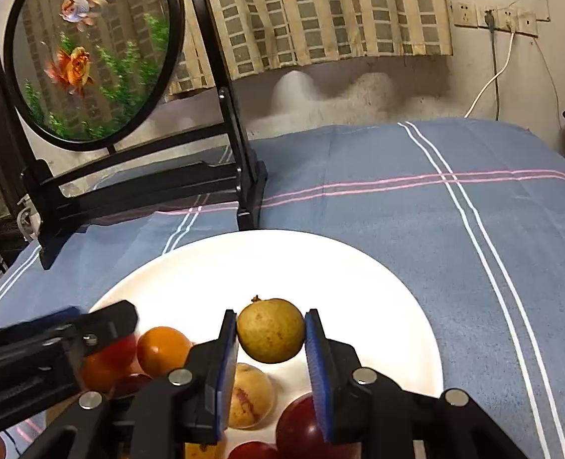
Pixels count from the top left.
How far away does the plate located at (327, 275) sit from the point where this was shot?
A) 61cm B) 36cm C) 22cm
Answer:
C
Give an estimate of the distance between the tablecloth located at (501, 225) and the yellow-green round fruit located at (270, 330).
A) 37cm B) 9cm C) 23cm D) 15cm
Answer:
C
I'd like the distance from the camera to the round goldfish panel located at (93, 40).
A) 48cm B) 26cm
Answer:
B
